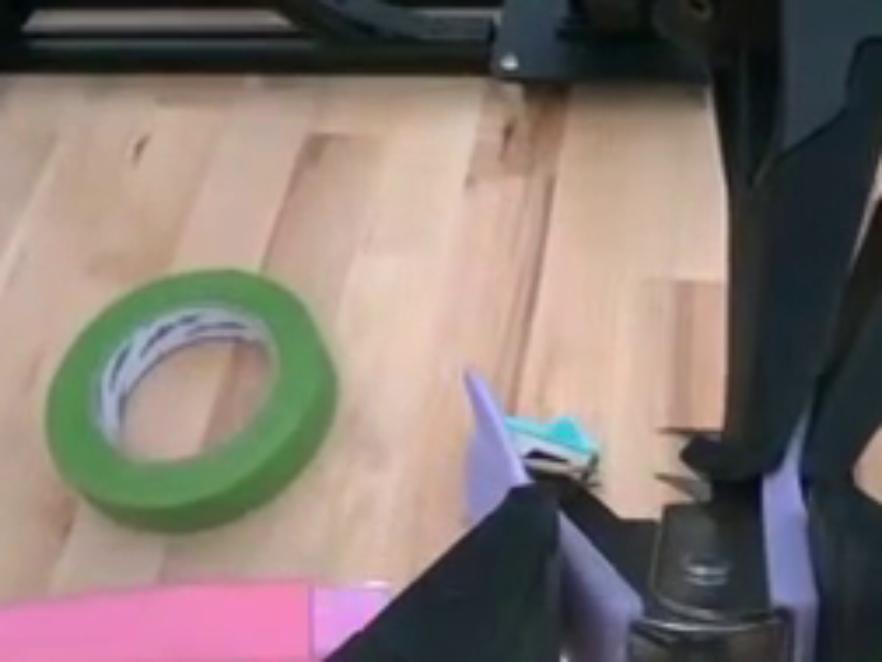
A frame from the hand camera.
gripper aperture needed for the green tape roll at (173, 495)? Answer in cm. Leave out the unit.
11.8
